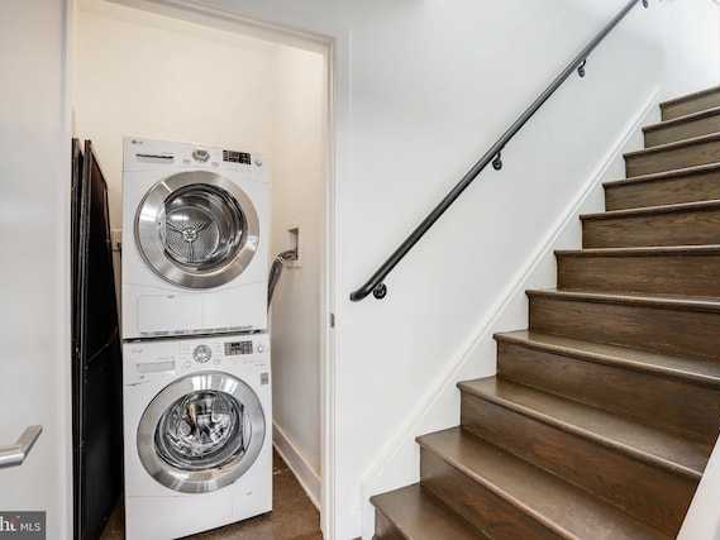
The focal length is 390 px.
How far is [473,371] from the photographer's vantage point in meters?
1.90

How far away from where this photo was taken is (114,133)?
2575 mm

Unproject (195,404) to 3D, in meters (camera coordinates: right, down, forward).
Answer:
(-0.77, 0.63, 1.83)

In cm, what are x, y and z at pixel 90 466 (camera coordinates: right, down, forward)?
(-109, 79, 159)

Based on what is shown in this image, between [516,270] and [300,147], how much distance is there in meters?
1.44

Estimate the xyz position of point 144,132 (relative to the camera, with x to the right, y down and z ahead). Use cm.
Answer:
(-145, -93, 265)

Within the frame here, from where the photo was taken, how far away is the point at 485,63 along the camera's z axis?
1958mm

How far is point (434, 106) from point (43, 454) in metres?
1.88

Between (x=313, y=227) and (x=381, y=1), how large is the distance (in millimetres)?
1091

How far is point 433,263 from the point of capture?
183 centimetres

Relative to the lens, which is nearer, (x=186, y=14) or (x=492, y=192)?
(x=186, y=14)

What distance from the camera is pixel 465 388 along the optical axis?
5.95 ft

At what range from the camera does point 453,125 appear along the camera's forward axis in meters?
1.88

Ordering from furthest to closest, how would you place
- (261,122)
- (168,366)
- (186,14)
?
(261,122) > (168,366) > (186,14)

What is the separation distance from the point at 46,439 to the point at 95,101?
2.32m

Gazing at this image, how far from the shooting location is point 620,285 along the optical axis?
1850 millimetres

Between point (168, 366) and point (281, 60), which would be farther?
point (281, 60)

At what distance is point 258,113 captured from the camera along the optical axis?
298cm

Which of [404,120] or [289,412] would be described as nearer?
[404,120]

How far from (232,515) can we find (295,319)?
3.47ft

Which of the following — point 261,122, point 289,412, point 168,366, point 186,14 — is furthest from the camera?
point 261,122

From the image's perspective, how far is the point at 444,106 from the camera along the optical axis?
1.85 m

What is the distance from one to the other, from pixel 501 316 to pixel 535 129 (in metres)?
1.04
